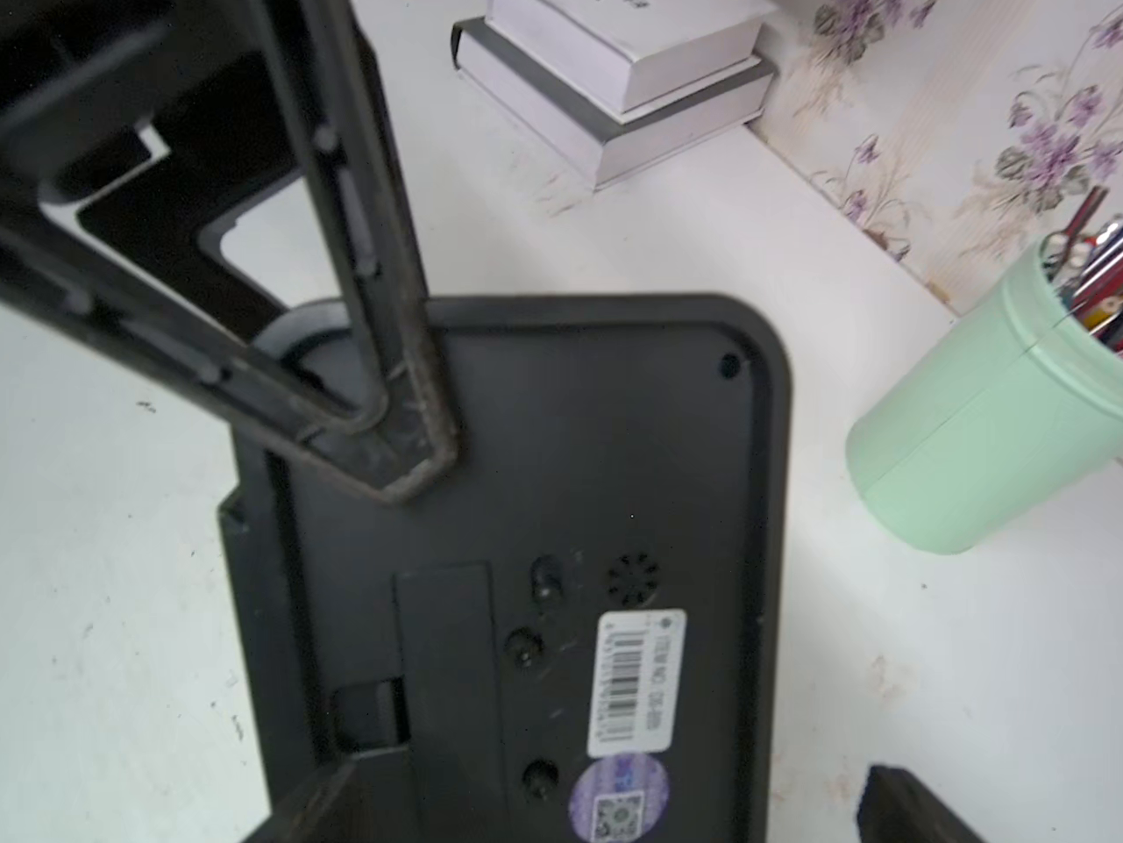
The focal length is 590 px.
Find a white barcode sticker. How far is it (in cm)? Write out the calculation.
Location: (641, 639)
Opposite edges: (630, 752), (643, 610)
Span in the image = √((643 − 630)² + (752 − 610)²) = 143 px
Real span ≈ 2.9 cm
Distance from the camera = focal length × real span / span in the image = 590 × 2.9 / 143 = 12.0 cm
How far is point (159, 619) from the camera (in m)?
0.252
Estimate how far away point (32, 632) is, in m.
0.239
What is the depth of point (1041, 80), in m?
0.459
